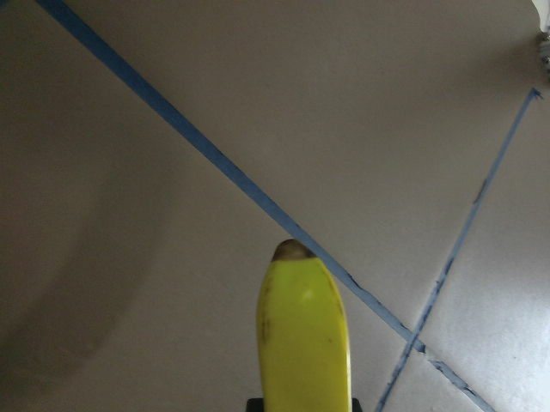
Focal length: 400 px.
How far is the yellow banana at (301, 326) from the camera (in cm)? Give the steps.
True size ≈ 2.9 cm
Endpoints: (257, 329), (345, 324)
Size in the image = sqrt((345 - 257)^2 + (329 - 324)^2) = 88 px
Distance from the camera = focal length * true size / size in the image = 400 * 2.9 / 88 = 13.2 cm
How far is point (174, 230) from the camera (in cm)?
25.1
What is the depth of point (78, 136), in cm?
21.8
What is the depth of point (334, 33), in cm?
30.9
